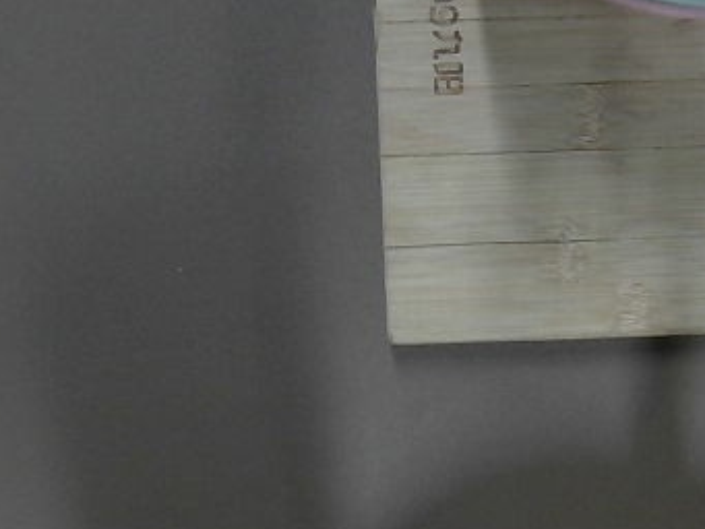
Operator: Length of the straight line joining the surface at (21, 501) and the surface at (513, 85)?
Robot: 228 mm.
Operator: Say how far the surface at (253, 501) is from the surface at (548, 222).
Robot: 145 mm.
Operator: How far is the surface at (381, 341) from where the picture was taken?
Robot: 340 mm.
